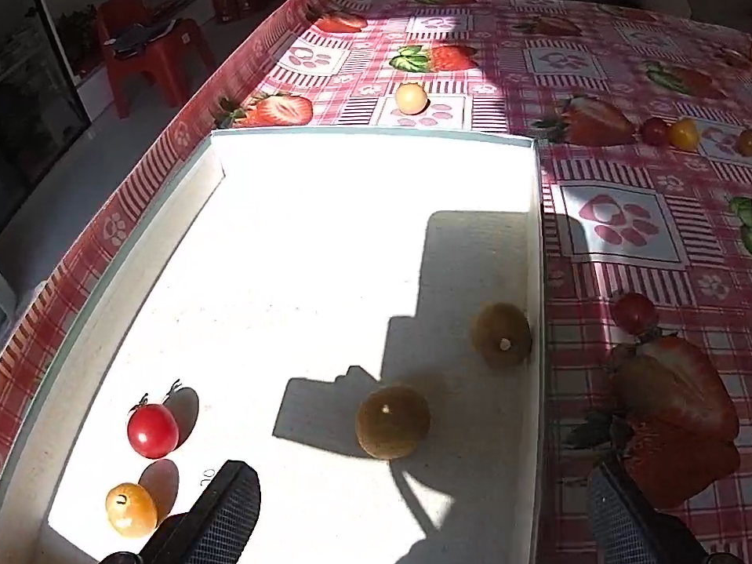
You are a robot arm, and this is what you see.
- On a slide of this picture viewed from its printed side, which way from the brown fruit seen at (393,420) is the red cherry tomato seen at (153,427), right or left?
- left
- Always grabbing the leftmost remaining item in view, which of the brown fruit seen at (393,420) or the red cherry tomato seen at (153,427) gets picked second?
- the brown fruit
